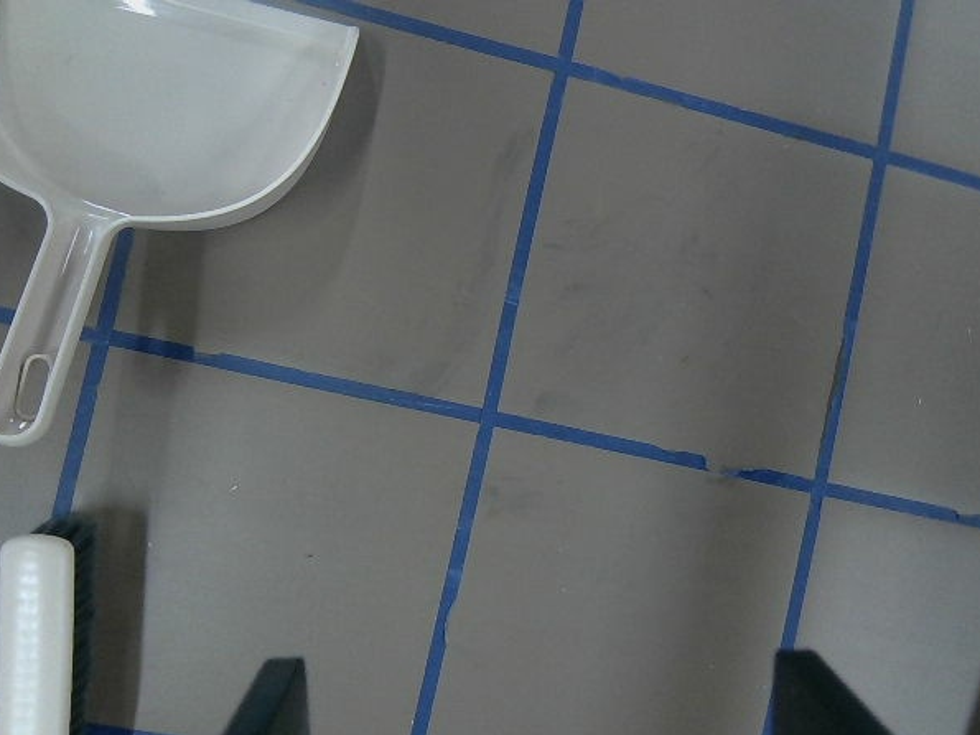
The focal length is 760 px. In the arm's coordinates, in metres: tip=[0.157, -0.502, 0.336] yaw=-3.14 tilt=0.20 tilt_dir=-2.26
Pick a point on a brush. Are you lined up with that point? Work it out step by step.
Brush: at (33, 661)
Going straight down, the gripper lands at: (434, 519)
Offset right in the image ≈ -0.221 m
Offset up in the image ≈ -0.066 m
Image right, in the arm's axes = (cos(yaw), sin(yaw)) = (cos(-3.14), sin(-3.14)) = (-1.000, -0.002)
Image up, in the arm's axes = (-sin(yaw), cos(yaw)) = (0.002, -1.000)
Move = offset right × image right + offset up × image up = -0.221 × (-1.000, -0.002) + (-0.066) × (0.002, -1.000) = (0.221, 0.066) m
Target = tip + move = (0.157, -0.502) + (0.221, 0.066) = (0.378, -0.436) m
Distance to move = √(0.221² + 0.066²) = 0.231 m
Lined up (within 0.02 m)? 0.231 ≥ 0.02, so no
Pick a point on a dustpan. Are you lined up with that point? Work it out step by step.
Dustpan: at (150, 116)
Going straight down, the gripper lands at: (434, 519)
Offset right in the image ≈ -0.174 m
Offset up in the image ≈ 0.252 m
Image right, in the arm's axes = (cos(yaw), sin(yaw)) = (cos(-3.14), sin(-3.14)) = (-1.000, -0.002)
Image up, in the arm's axes = (-sin(yaw), cos(yaw)) = (0.002, -1.000)
Move = offset right × image right + offset up × image up = -0.174 × (-1.000, -0.002) + 0.252 × (0.002, -1.000) = (0.175, -0.252) m
Target = tip + move = (0.157, -0.502) + (0.175, -0.252) = (0.332, -0.754) m
Distance to move = √(0.175² + (-0.252)²) = 0.307 m
Lined up (within 0.02 m)? 0.307 ≥ 0.02, so no
